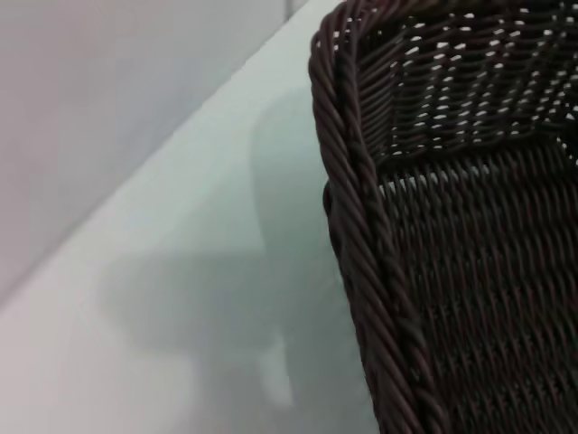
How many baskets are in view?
Just one
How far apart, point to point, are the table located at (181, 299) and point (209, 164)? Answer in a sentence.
Going straight from the table located at (181, 299) to point (209, 164) covers 10.0 centimeters.
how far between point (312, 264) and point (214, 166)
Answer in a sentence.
The direct distance between point (312, 264) and point (214, 166) works out to 9.9 centimeters.
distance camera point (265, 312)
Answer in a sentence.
The distance from the camera to point (265, 312) comes out to 35.4 centimeters.
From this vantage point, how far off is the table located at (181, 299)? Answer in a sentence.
In this image, the depth of the table located at (181, 299) is roughly 35.5 centimeters.
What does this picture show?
A dark brown woven basket with a braided rim sits on a pale, smooth surface that has a soft shadow across it.
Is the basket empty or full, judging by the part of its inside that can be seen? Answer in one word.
Empty
